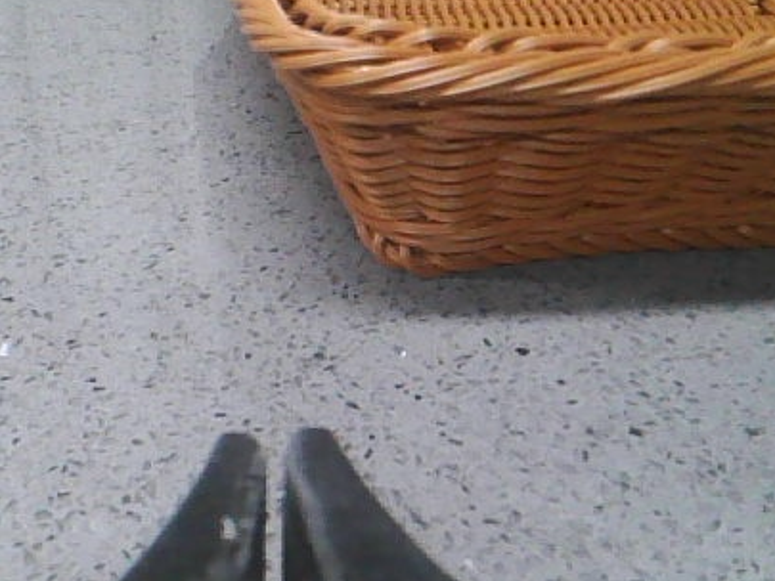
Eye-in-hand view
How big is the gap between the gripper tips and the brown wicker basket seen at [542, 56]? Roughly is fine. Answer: About 10 cm straight-line.
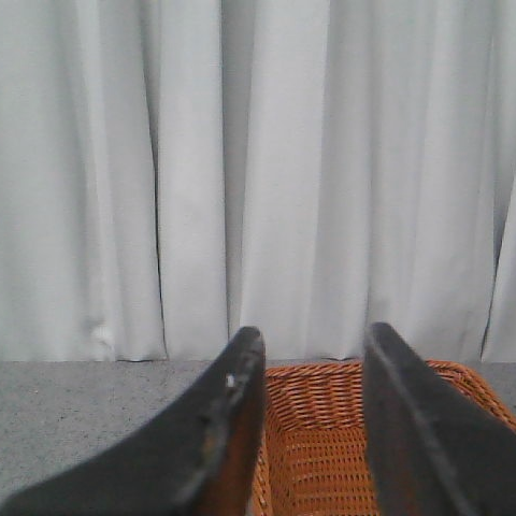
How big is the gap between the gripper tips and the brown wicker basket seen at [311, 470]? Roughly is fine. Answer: About 42 cm straight-line.
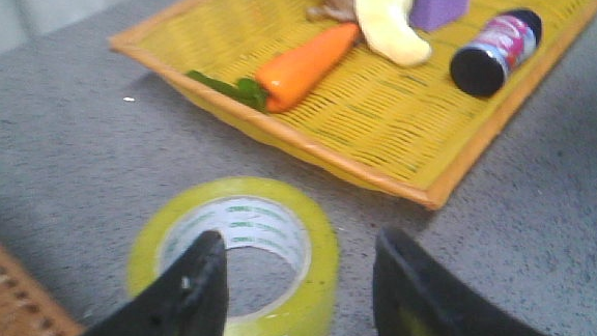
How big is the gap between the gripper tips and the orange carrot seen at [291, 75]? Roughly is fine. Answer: About 30 cm straight-line.
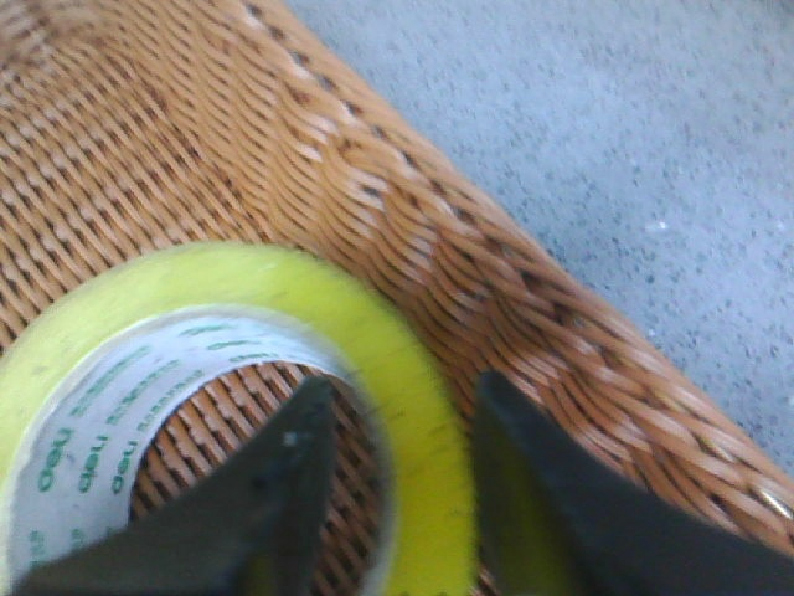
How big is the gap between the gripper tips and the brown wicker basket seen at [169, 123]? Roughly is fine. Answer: About 16 cm straight-line.
